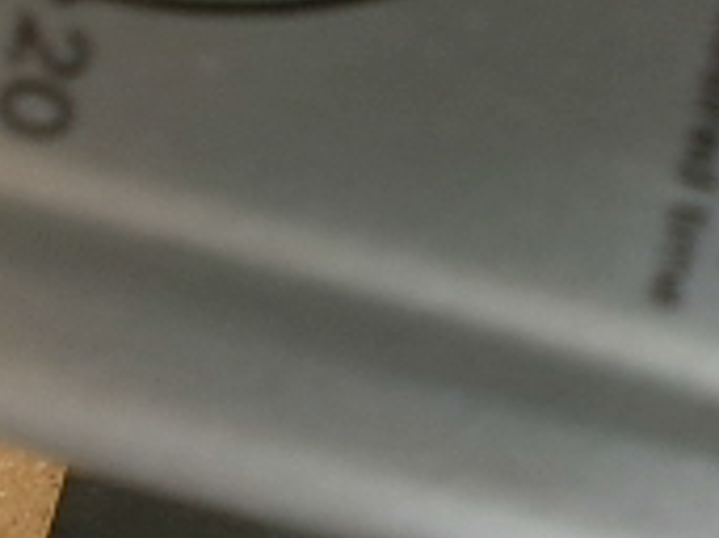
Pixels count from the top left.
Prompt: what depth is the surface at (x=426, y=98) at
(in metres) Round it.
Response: 0.05 m

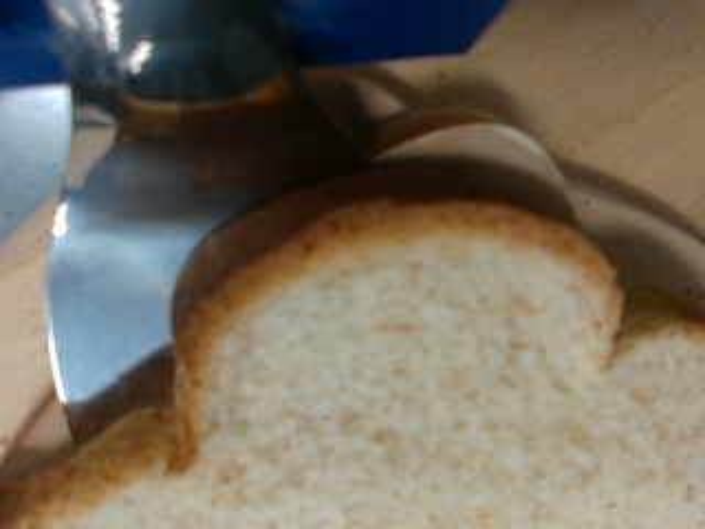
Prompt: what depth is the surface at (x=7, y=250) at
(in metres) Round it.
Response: 0.10 m

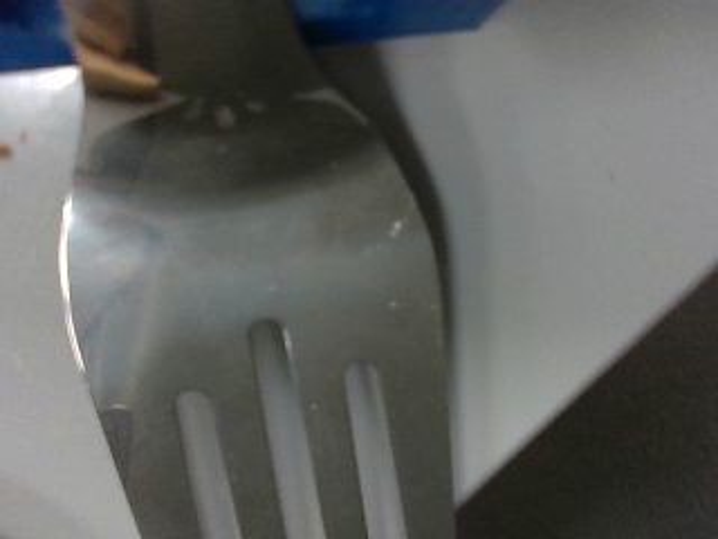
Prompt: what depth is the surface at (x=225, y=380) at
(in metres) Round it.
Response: 0.08 m

